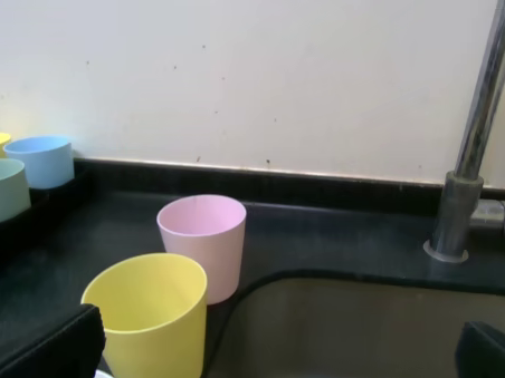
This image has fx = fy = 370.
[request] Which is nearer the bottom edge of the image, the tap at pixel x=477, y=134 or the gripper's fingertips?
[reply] The gripper's fingertips are closer to the bottom edge than the tap at pixel x=477, y=134.
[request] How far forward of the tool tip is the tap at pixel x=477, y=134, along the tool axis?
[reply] The forward offset of the tap at pixel x=477, y=134 from the gripper's fingertips along the gripper's pointing direction is 0.266m.
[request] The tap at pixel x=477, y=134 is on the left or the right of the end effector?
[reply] Horizontally, the tap at pixel x=477, y=134 is offset from the gripper to the right.
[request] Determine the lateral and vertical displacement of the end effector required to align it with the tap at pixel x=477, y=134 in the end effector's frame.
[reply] Aligning the claw with the tap at pixel x=477, y=134 in the gripper's frame takes 0.180m to the right and 0.028m down.
